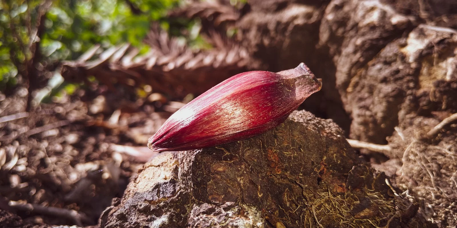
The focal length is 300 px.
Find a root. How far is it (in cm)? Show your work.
Location: (371, 147)
Endpoints: (346, 139), (392, 151)
Size in the image = √((392 - 346)² + (151 - 139)²) = 48 px
Physical size ≈ 2.2 cm
Depth = focal length · physical size / size in the image = 300 · 2.2 / 48 = 13.8 cm
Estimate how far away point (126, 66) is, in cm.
20.9
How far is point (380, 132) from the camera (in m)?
0.153
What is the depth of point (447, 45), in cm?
13.4
